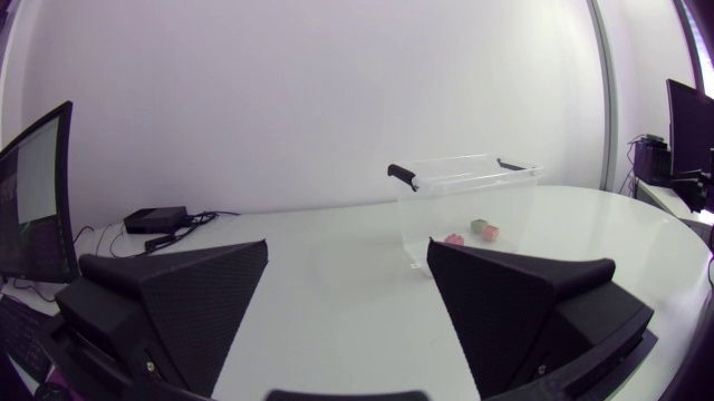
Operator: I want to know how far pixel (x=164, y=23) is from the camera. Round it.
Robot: 60 centimetres.
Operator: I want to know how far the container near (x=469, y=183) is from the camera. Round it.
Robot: 34 centimetres.
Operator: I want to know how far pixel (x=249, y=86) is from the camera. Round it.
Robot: 70 centimetres.
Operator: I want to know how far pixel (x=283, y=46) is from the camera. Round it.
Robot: 67 centimetres.
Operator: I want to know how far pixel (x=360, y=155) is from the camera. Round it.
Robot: 77 centimetres.
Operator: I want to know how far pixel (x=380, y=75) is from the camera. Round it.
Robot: 71 centimetres.
